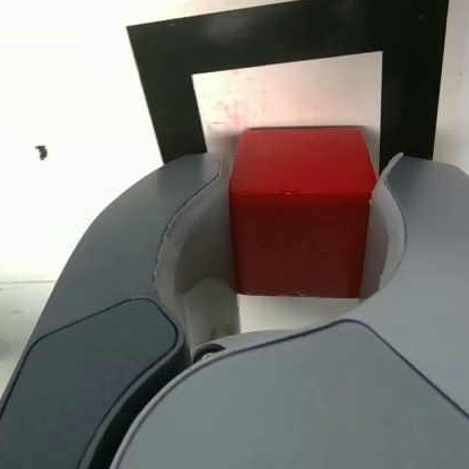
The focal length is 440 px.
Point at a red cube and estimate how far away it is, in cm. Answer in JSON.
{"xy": [301, 210], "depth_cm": 11.6}
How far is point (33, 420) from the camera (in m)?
0.060
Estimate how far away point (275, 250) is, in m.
0.124
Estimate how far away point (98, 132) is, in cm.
16.5
